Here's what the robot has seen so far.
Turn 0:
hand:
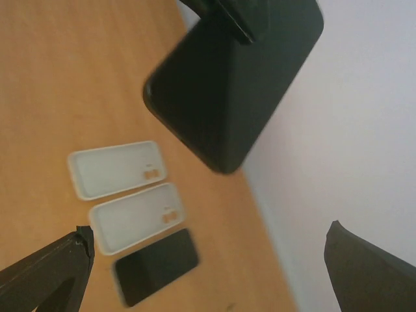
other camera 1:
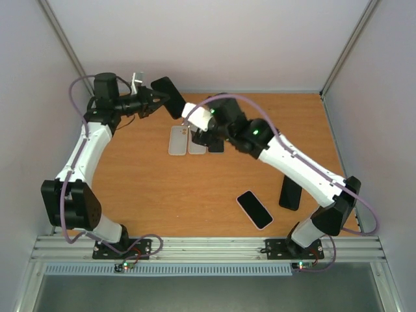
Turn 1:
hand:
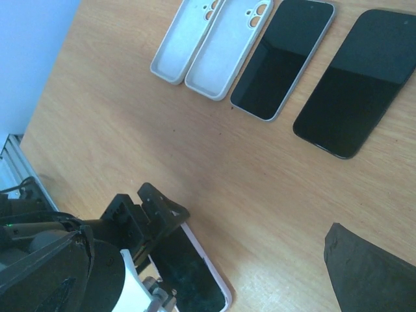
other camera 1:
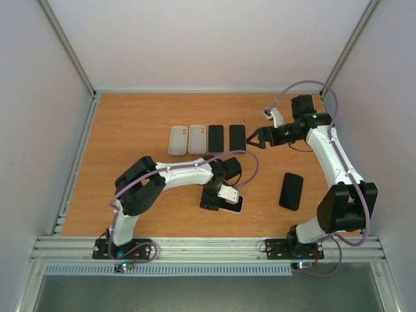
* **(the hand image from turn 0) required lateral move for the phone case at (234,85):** Right.
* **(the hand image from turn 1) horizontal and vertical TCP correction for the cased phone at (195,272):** 16 millimetres left, then 199 millimetres down.
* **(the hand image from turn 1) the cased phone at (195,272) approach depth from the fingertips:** 150 millimetres.
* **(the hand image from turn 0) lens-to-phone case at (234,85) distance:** 141 millimetres.
